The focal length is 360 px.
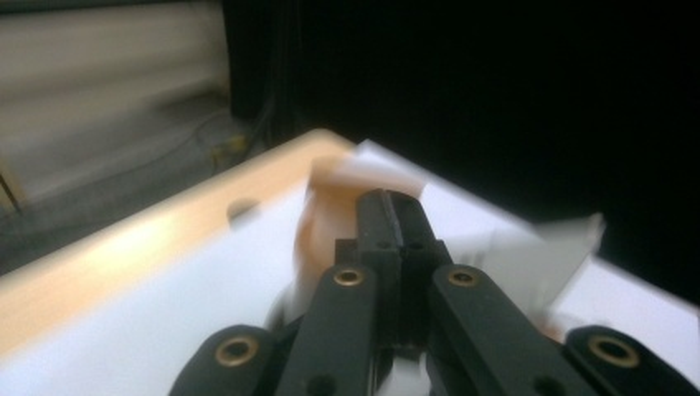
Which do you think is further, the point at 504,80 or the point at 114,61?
the point at 114,61

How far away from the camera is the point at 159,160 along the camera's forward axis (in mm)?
1541

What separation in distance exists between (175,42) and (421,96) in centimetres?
107.0

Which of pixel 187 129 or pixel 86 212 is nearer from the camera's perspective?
pixel 86 212

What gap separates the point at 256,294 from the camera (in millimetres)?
364

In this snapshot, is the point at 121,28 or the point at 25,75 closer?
the point at 25,75

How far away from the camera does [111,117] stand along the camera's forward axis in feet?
5.57

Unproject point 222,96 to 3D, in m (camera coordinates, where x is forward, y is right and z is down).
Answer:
(2.044, -0.733, -0.583)

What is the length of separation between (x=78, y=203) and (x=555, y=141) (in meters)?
1.52

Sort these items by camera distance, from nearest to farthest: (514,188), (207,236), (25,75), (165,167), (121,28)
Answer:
(207,236), (514,188), (25,75), (121,28), (165,167)

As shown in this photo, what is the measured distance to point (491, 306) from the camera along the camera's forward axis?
0.210 ft

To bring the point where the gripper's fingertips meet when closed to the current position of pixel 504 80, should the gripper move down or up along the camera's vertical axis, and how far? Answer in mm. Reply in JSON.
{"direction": "up", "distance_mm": 270}

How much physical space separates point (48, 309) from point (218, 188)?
8.97 inches

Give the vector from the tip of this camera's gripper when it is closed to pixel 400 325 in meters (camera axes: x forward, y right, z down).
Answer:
(-0.031, 0.002, 0.022)

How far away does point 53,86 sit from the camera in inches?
45.56

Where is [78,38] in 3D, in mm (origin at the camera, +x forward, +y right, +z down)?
(1151, -880, -518)

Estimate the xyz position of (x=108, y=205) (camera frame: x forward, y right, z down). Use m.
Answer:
(1.302, -0.886, 0.026)

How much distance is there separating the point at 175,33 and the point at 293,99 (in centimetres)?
53.4

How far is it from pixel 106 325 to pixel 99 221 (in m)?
1.14

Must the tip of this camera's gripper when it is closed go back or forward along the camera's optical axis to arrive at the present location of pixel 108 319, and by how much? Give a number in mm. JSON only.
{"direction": "forward", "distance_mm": 205}

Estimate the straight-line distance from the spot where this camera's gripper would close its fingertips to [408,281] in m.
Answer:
0.03

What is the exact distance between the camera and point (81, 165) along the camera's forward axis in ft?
4.69

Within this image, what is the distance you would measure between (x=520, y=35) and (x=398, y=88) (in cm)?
34.9

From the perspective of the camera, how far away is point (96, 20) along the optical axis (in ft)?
3.84

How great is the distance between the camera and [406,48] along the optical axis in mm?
941

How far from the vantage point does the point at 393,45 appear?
96.8 cm

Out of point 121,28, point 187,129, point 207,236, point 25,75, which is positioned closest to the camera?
point 207,236
